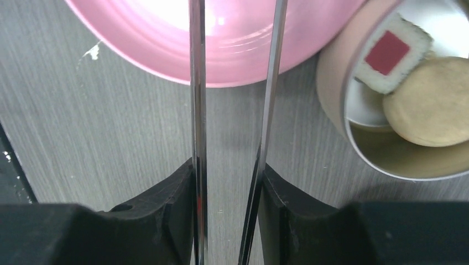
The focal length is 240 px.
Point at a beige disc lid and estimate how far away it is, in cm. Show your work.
Location: (425, 106)
Edges: (426, 61), (426, 146)
Span in the image = 146 - 61 = 85 px
True span ≈ 5.5 cm
Distance from the camera = focal length × true span / span in the image = 240 × 5.5 / 85 = 15.5 cm
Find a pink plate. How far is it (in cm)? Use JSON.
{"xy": [140, 27], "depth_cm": 16.4}
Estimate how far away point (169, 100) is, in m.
0.197
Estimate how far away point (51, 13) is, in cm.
17.0
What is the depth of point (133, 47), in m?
0.158
